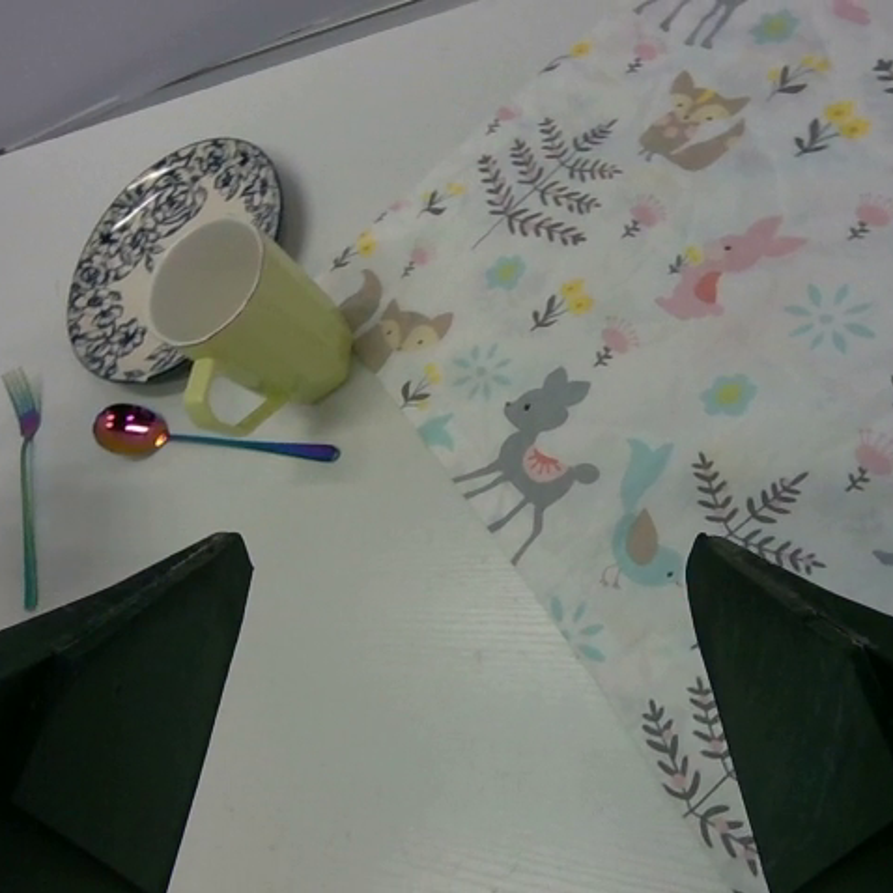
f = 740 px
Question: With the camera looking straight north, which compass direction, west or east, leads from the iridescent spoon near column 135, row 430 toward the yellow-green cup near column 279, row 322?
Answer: East

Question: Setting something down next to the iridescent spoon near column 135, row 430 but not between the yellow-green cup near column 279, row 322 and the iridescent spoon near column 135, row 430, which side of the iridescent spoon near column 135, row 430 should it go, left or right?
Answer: Left

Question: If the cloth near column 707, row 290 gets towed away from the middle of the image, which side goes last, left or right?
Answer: Left

